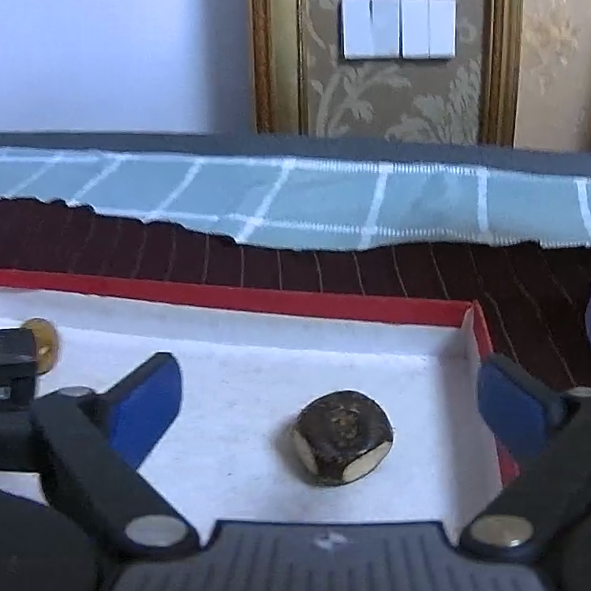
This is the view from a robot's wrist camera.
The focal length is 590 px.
> Find the true width of the dark hairy round fruit at (341, 435). Tell me briefly.
About 40 millimeters, judging by the image.
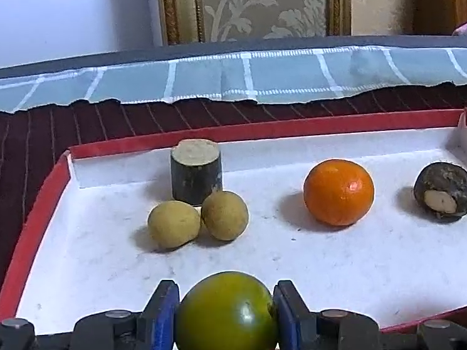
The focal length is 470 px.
> Find the true width of the orange at (336, 188). Tell me briefly.
About 42 millimeters, judging by the image.
